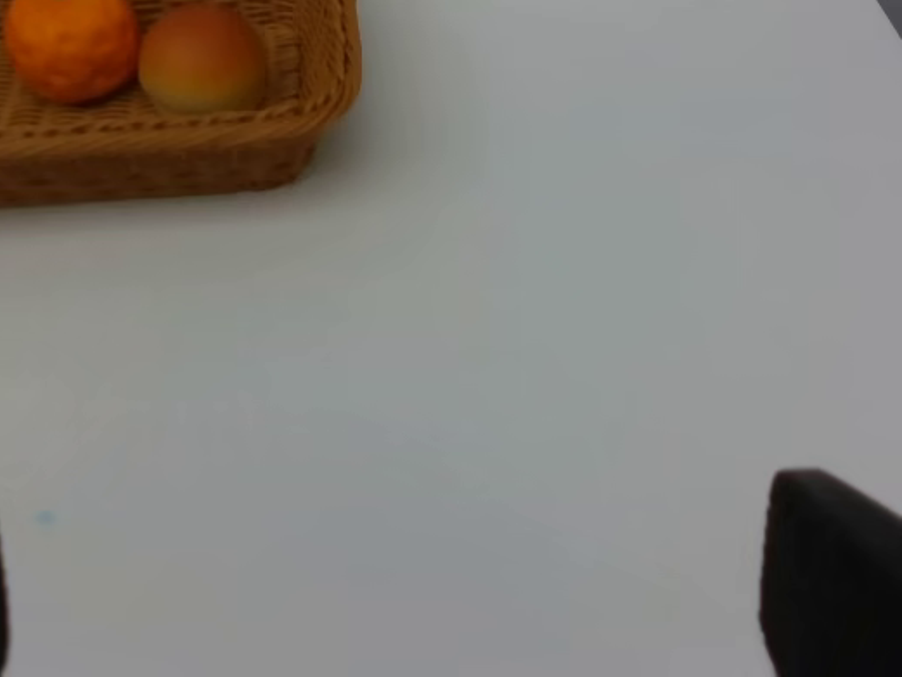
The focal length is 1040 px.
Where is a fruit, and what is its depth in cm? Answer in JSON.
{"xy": [73, 37], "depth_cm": 55.4}
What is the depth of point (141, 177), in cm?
52.9
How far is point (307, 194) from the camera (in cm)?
55.3
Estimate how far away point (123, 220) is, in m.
0.549
